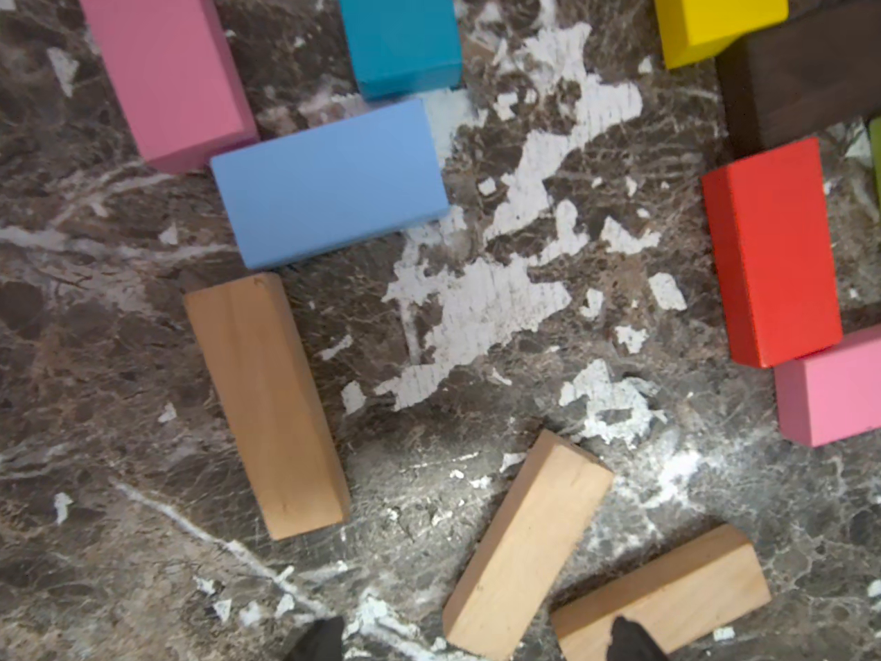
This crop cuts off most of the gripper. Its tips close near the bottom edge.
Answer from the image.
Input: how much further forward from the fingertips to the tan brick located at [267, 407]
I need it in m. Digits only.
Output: 0.059
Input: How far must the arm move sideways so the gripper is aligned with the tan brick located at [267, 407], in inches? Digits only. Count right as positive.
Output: -2.5
